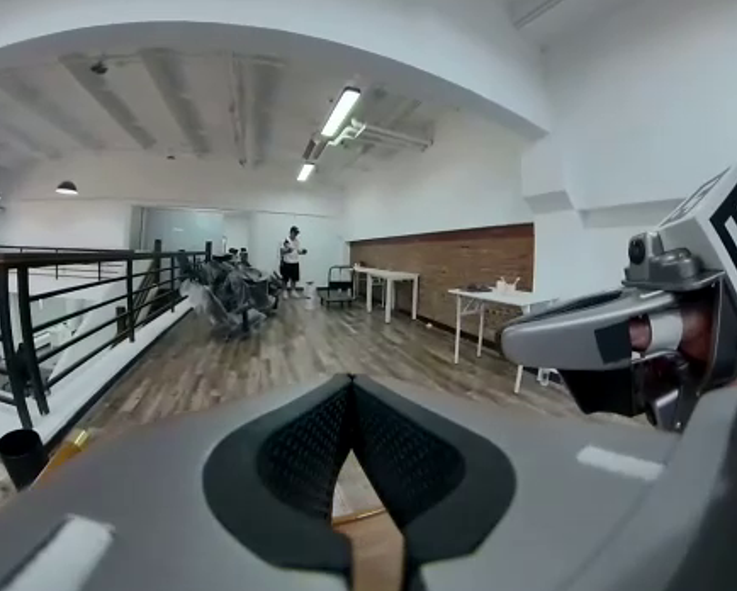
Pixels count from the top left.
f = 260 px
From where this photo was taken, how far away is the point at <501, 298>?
approx. 201.0 cm
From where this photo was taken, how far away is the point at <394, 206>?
approx. 447.1 cm
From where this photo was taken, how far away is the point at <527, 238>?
approx. 236.0 cm
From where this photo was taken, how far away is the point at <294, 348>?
approx. 275.8 cm
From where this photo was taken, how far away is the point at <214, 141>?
approx. 426.6 cm
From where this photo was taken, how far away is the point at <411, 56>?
approx. 105.9 cm
